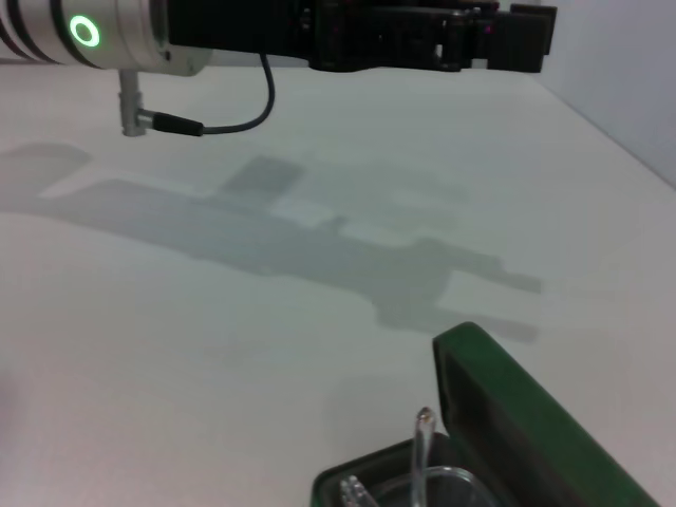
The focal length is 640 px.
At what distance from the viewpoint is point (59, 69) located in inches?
23.54

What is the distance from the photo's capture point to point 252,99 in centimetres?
58.9

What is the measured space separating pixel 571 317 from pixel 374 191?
0.558 ft

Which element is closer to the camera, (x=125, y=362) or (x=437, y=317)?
(x=125, y=362)

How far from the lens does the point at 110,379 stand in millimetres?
297

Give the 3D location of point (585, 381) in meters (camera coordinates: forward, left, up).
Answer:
(0.329, -0.123, -0.064)

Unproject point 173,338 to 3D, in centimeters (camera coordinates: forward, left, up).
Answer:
(32.4, 8.7, -4.2)

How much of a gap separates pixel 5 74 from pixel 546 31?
0.518 metres

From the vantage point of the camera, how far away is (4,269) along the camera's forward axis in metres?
0.355

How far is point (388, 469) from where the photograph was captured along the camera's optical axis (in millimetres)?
256

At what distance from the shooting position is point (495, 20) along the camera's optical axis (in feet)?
0.752

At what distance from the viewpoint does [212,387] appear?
30.0cm

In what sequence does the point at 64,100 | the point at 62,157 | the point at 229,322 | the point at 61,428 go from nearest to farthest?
1. the point at 61,428
2. the point at 229,322
3. the point at 62,157
4. the point at 64,100

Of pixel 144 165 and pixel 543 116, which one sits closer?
pixel 144 165

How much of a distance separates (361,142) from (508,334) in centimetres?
24.5

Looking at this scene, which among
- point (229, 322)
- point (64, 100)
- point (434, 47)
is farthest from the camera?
point (64, 100)

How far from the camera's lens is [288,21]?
253mm

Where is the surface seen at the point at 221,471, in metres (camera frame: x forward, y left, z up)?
(0.264, 0.051, -0.088)

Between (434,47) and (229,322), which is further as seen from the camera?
(229,322)

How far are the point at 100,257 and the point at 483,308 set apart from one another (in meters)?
0.223

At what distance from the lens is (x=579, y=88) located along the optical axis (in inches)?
24.17

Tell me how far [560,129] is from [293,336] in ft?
1.241

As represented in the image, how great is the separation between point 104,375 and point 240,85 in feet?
1.260
